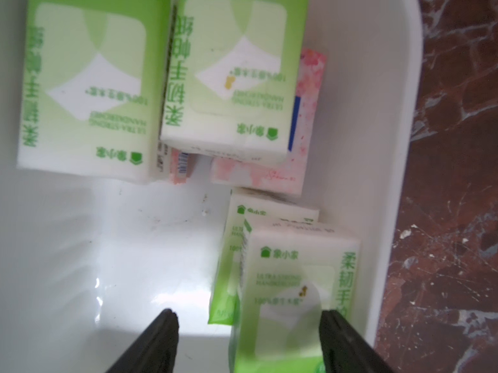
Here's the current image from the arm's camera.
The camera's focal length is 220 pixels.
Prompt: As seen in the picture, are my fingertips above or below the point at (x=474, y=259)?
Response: below

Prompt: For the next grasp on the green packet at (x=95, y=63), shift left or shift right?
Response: left

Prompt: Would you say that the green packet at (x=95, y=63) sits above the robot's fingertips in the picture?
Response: yes

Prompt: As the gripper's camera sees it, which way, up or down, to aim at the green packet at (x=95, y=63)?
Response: up

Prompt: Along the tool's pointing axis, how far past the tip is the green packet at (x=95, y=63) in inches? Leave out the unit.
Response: 1.0

